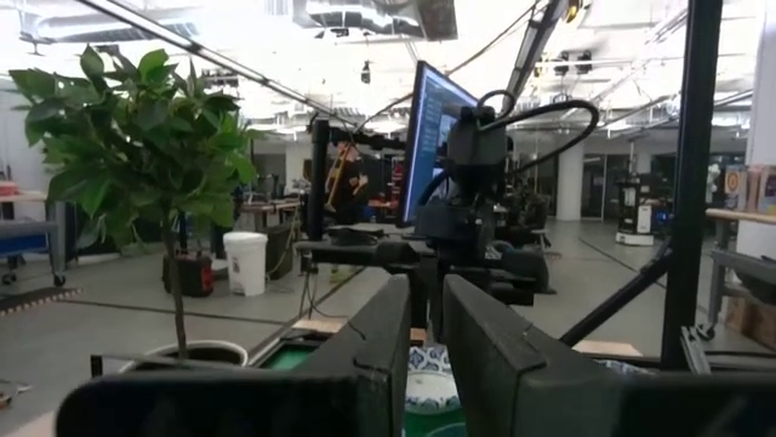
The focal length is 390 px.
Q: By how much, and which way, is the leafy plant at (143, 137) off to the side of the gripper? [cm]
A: left 23.9 centimetres
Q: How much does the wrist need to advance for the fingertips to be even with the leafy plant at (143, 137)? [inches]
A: approx. 10.5 inches
